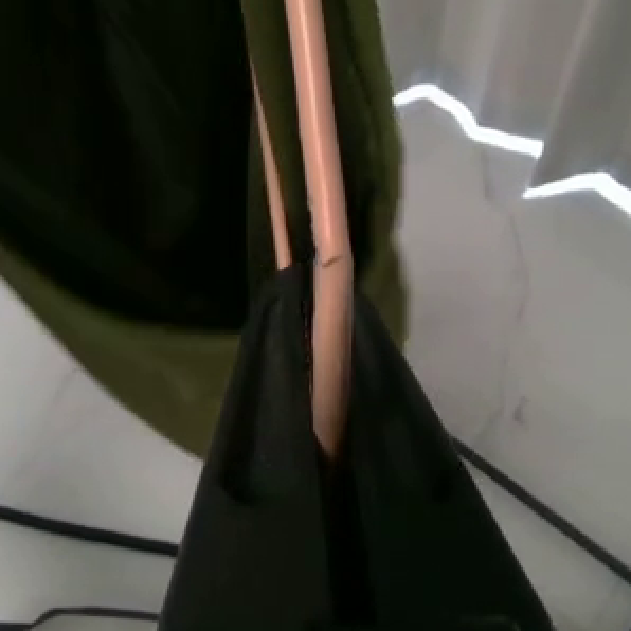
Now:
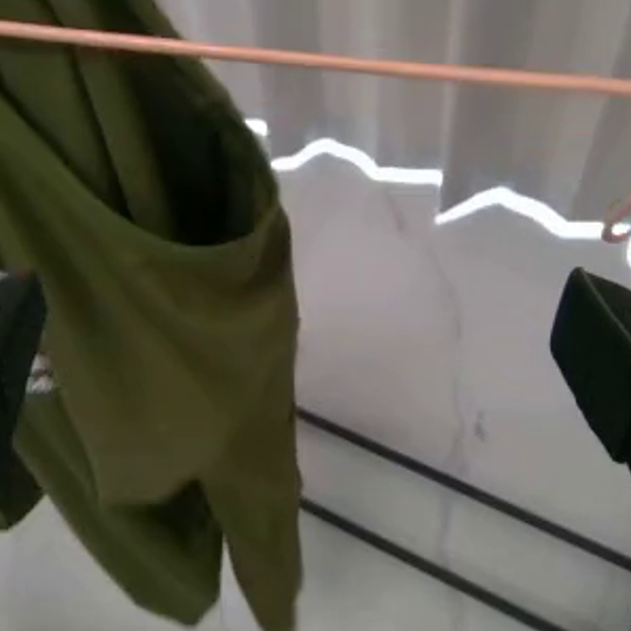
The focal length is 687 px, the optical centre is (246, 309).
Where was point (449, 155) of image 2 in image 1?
[556, 127]
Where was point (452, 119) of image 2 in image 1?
[568, 89]
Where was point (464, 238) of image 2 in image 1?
[550, 219]
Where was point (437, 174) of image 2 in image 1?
[537, 145]
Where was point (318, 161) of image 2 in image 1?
[418, 106]
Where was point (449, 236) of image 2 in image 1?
[535, 213]
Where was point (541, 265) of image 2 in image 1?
[626, 265]
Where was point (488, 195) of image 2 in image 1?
[586, 179]
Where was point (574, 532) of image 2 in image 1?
[590, 538]
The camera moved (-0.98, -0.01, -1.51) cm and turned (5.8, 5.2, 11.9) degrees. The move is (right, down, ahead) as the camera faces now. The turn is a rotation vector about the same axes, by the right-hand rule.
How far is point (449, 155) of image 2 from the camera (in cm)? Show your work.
Match in image 1: (556, 127)
Lens distortion: small
Without the rotation = (556, 127) rotated by (-5.8, -5.2, -11.9) degrees = (443, 154)
Disparity in x = 443 - 449 = -6 px, too small to triangulate
Estimated depth ≈ 132.9 cm
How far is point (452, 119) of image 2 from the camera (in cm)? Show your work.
Match in image 1: (568, 89)
Lens distortion: small
Without the rotation = (568, 89) rotated by (-5.8, -5.2, -11.9) degrees = (446, 118)
Disparity in x = 446 - 452 = -6 px, too small to triangulate
Estimated depth ≈ 126.4 cm
